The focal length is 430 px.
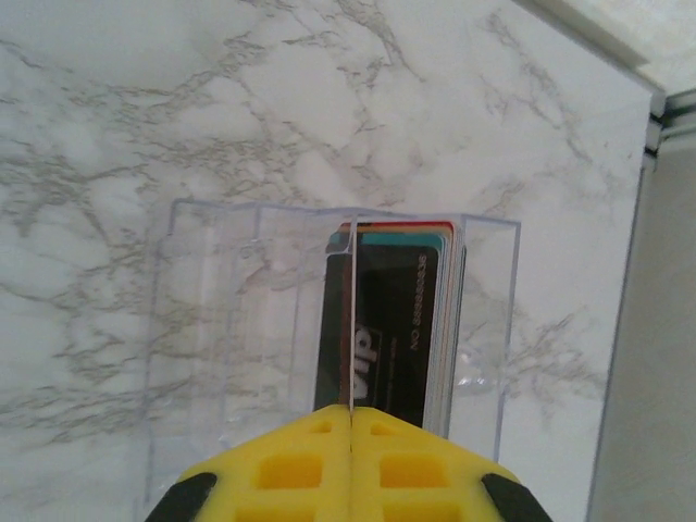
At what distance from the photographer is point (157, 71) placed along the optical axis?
173 millimetres

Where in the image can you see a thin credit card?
(351, 315)

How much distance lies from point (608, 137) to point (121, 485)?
14.34 inches

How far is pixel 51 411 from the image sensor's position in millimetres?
162

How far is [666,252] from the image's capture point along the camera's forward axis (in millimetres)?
370

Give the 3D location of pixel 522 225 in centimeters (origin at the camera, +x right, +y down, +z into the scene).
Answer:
(11.2, -2.5, 27.3)

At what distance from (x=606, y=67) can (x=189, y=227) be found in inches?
12.19

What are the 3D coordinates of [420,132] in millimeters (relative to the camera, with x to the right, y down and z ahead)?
(40, -72, 234)

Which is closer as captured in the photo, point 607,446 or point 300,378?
point 300,378

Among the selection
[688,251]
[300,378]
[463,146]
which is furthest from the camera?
[688,251]

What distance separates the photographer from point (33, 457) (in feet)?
0.53

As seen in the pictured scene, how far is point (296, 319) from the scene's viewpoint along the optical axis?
0.21 metres

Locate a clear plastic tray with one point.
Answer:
(218, 326)

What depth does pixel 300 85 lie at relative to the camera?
0.20 meters

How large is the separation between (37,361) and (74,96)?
0.10 meters

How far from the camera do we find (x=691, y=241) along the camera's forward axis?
0.36 m

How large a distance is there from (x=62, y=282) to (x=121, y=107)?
7.2 centimetres

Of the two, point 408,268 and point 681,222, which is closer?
point 408,268

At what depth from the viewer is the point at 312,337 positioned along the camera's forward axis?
0.21 metres
